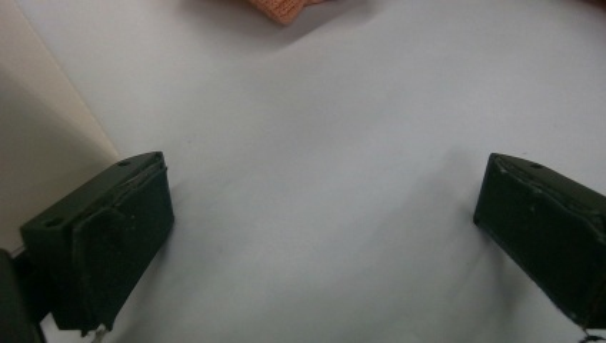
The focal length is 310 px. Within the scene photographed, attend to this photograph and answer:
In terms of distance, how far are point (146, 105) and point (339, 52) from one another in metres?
0.076

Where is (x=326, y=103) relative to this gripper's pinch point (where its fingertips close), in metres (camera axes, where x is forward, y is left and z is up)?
(0.002, 0.001, 0.027)

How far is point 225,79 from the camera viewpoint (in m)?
0.117

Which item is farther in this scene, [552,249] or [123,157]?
[123,157]

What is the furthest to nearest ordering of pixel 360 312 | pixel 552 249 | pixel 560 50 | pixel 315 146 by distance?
pixel 560 50, pixel 315 146, pixel 360 312, pixel 552 249

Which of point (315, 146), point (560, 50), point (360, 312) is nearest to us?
point (360, 312)

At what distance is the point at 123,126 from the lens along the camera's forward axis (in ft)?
0.348

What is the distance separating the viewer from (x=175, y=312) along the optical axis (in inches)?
3.31

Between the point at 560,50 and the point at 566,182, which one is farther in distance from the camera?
the point at 560,50

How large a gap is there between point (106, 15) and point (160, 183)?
0.095 metres

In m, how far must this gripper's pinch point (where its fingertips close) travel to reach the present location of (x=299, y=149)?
0.016

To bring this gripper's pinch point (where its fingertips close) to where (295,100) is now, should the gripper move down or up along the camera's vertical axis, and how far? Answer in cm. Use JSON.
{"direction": "up", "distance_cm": 2.8}

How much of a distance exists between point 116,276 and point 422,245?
80 mm

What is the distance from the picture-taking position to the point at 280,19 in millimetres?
123

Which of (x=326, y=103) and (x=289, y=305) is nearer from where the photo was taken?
(x=289, y=305)

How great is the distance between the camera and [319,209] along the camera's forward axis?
0.320 feet

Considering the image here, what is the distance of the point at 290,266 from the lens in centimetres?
9.0

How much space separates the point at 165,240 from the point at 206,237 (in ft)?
0.037

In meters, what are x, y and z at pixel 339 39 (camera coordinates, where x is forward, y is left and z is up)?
(0.126, -0.015, 0.054)

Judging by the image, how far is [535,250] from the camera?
0.214 feet

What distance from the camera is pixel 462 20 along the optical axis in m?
0.133

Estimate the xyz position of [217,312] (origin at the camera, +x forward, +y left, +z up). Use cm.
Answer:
(8.5, 2.3, -3.9)

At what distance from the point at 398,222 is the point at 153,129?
0.087 metres

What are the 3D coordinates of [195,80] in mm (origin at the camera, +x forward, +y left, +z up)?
(116, 41, 34)

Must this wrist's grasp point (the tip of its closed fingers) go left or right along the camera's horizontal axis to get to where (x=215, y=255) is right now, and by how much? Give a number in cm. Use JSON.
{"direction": "left", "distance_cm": 3.6}

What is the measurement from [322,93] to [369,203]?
4.5 cm

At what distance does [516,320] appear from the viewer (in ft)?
0.250
